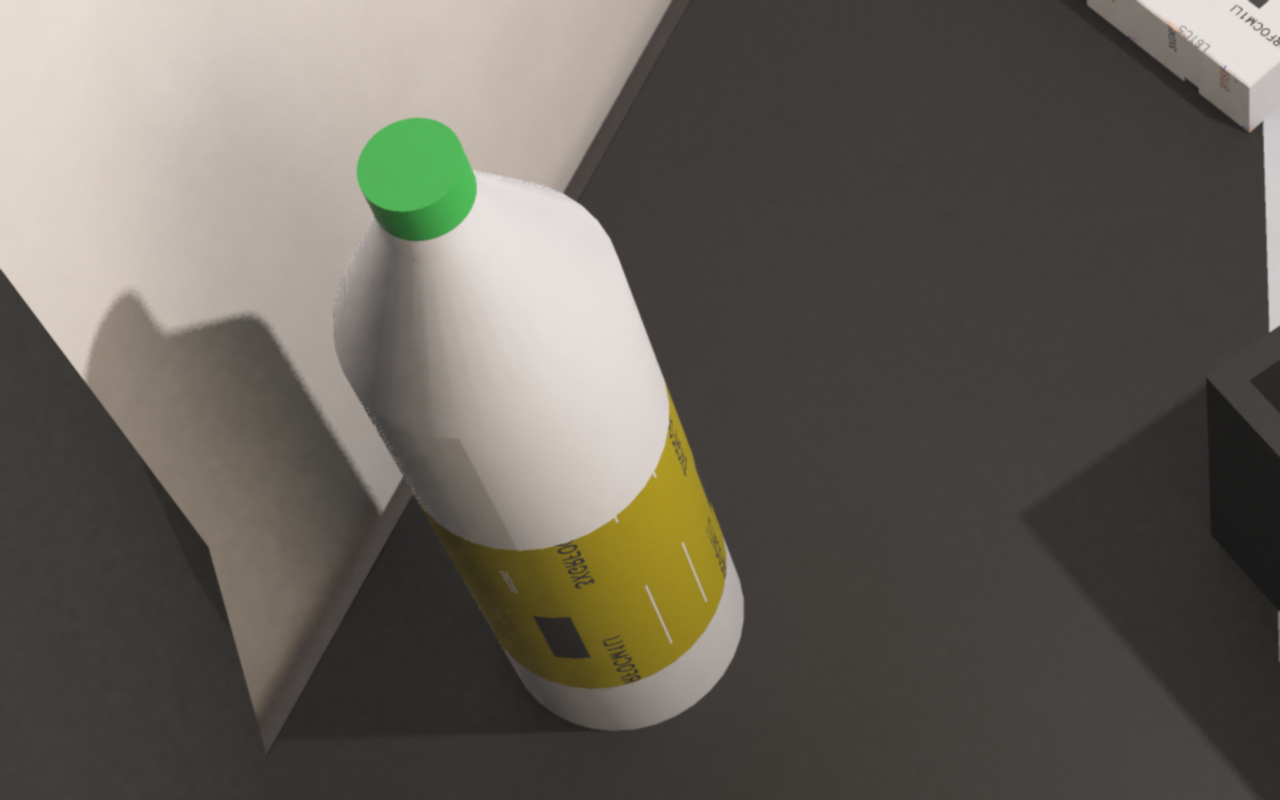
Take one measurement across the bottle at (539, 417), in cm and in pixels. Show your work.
True span ≈ 8.5 cm
Opposite edges: (400, 470), (660, 371)
Span in pixels = √((660 - 400)² + (470 - 371)²) = 278 px
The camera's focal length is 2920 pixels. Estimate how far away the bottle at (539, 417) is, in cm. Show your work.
Distance = focal length · true span / span in pixels = 2920 · 8.5 / 278 = 89.3 cm
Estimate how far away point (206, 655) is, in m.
0.916
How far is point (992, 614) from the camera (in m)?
1.038
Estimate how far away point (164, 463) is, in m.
0.968
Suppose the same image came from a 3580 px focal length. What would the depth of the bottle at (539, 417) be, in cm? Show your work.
Distance = focal length · true span / span in pixels = 3580 · 8.5 / 278 = 109.5 cm
